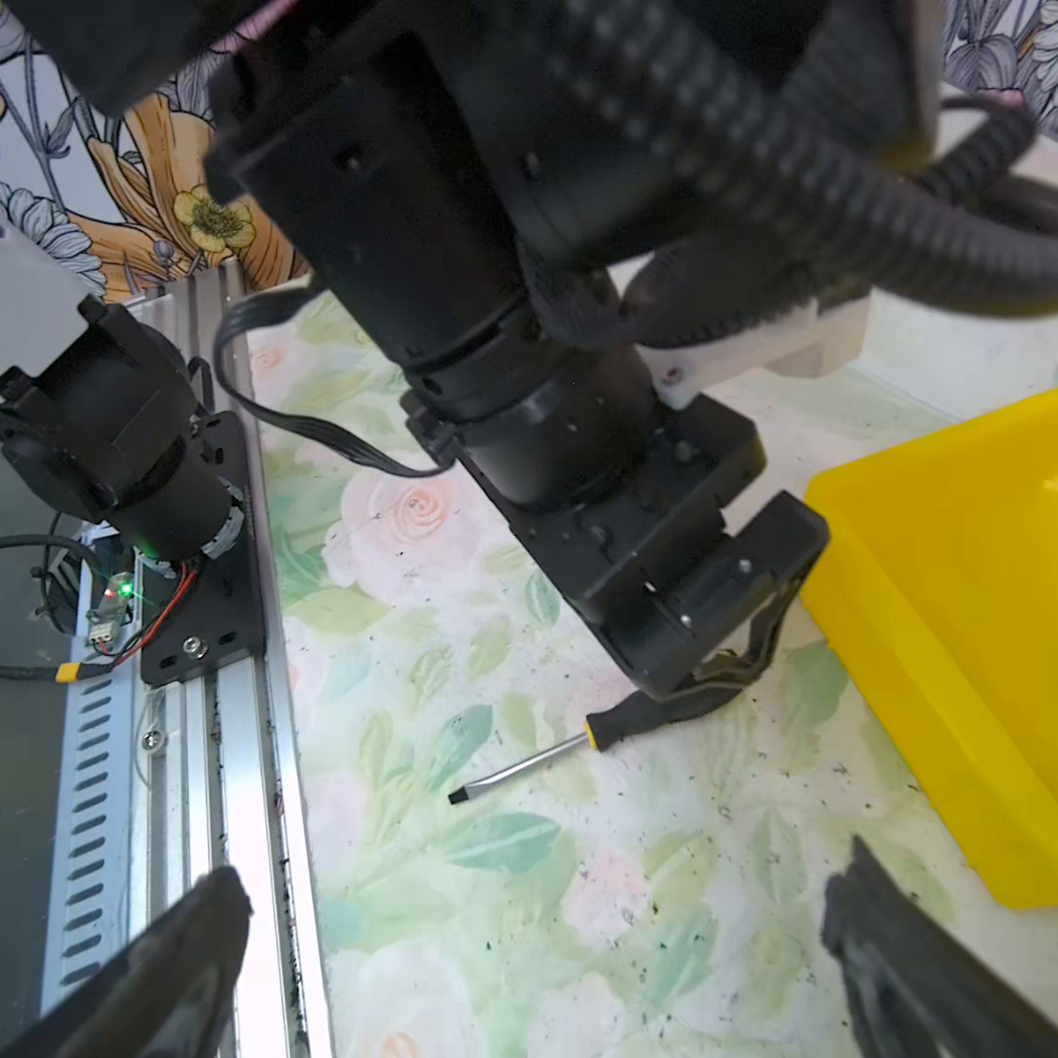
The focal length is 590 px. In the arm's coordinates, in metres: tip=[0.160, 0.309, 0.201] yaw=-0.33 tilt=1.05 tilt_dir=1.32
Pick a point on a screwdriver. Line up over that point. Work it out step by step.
Screwdriver: at (605, 729)
Spot straight below the gripper: (593, 940)
Offset right in the picture: about 0.011 m
Offset up in the picture: about 0.081 m
Picture right, in the arm's axes = (cos(yaw), sin(yaw)) = (cos(-0.33), sin(-0.33)) = (0.946, -0.324)
Picture up, in the arm's axes = (-sin(yaw), cos(yaw)) = (0.324, 0.946)
Move = offset right * picture right + offset up * picture up = 0.011 * (0.946, -0.324) + 0.081 * (0.324, 0.946) = (0.037, 0.073) m
Goal = tip + move = (0.160, 0.309) + (0.037, 0.073) = (0.197, 0.382) m
Length of the move = sqrt(0.037^2 + 0.073^2) = 0.082 m
Lined up before the move (within 0.02 m)? 0.082 >= 0.02, so no
